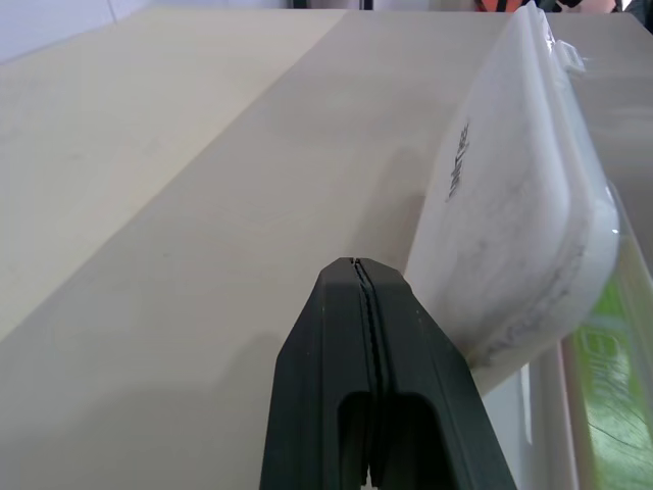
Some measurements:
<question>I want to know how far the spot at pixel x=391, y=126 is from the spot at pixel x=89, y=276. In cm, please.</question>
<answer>Roughly 21.5 cm.</answer>
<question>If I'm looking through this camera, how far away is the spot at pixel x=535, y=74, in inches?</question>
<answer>Roughly 3.9 in.</answer>
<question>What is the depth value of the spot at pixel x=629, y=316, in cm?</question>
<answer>Roughly 14.3 cm.</answer>
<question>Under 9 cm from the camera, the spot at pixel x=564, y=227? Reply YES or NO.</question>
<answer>YES.</answer>
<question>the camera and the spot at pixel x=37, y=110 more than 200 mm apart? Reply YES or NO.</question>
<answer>YES.</answer>
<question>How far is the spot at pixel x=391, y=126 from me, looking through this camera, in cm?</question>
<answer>Roughly 29.0 cm.</answer>
